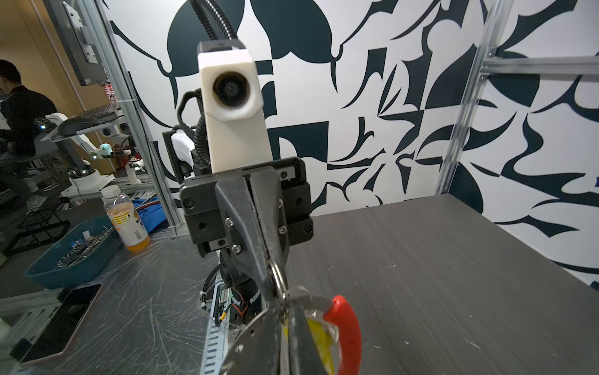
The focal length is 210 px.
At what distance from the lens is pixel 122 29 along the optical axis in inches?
19.67

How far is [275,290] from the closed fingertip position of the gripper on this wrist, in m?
0.008

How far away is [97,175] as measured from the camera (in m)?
1.00

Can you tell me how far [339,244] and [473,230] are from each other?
40.8 centimetres

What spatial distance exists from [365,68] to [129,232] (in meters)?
0.83

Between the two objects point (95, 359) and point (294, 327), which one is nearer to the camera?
point (294, 327)

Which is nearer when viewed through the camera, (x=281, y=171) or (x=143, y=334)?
(x=281, y=171)

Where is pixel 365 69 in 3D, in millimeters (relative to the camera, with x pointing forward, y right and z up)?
(617, 236, 331)

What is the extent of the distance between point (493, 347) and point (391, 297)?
17.3 centimetres

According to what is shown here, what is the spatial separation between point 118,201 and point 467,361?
34.14 inches

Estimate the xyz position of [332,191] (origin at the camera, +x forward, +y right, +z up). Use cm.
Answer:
(79.7, 17.5, -0.8)

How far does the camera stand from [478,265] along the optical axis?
1.729ft

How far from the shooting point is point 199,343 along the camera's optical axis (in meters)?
0.42

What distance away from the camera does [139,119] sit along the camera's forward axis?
1.889 ft

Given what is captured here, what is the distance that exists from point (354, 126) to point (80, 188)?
121.1 centimetres

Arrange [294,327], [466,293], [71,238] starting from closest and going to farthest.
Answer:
[294,327] → [466,293] → [71,238]

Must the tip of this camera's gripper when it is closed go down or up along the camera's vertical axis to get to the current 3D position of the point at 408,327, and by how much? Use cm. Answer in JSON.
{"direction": "down", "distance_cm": 20.9}

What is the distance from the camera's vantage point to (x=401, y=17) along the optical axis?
0.57 metres

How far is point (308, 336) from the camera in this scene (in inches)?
2.73

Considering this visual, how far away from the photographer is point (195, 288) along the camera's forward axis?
1.737 feet

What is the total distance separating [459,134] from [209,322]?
3.088ft

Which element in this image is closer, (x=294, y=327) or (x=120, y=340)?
(x=294, y=327)

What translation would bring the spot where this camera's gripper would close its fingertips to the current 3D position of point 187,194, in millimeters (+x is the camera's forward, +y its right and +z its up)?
(53, -68, 47)

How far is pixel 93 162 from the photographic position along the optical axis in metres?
1.07

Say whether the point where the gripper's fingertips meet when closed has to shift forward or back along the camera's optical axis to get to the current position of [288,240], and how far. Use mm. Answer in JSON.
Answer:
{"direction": "forward", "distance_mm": 73}

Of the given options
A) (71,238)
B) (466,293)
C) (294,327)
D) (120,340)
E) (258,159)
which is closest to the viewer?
(294,327)

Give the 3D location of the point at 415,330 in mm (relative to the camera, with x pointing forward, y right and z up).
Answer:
(416, 259, -262)
